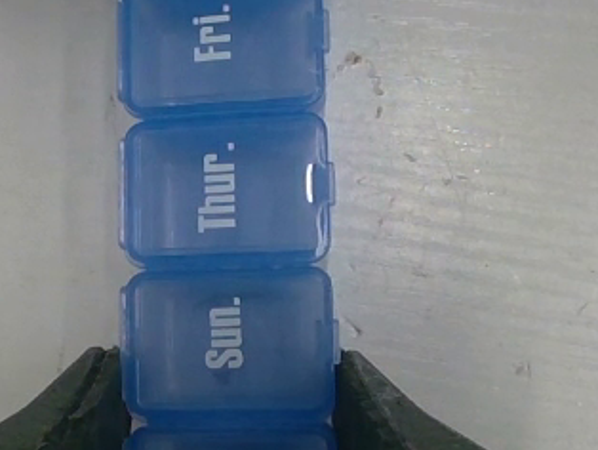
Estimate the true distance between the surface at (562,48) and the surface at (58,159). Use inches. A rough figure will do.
4 in.
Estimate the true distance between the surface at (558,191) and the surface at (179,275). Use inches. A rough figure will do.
3 in.
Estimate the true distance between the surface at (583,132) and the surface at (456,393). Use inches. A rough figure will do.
2 in.
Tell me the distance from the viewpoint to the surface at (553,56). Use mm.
159 mm.
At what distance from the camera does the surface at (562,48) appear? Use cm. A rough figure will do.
16 cm.
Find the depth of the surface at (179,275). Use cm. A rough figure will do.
14 cm.
